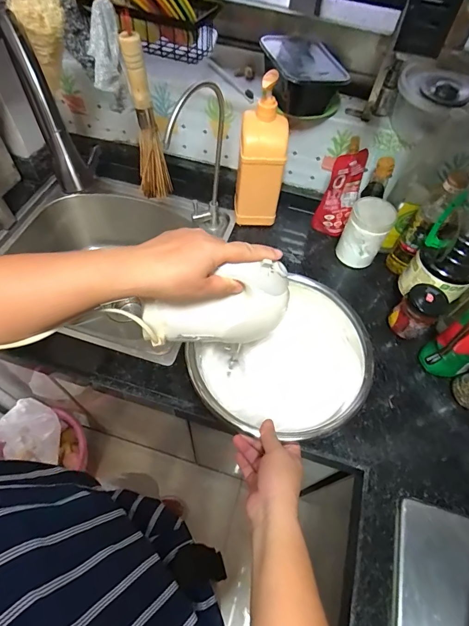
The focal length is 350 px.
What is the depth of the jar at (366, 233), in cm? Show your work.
Edge pixels: (382, 199), (348, 267)
Physical size across the line of sight ≈ 15.5 cm
Apparent size = √((382 − 348)² + (267 − 199)²) = 76 px
Distance from the camera = focal length × physical size / apparent size = 350 × 15.5 / 76 = 71.4 cm
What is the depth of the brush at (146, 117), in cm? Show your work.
Edge pixels: (120, 15), (159, 198)
Physical size across the line of sight ≈ 30.0 cm
Apparent size = √((159 − 120)² + (198 − 15)²) = 187 px
Distance from the camera = focal length × physical size / apparent size = 350 × 30.0 / 187 = 56.1 cm
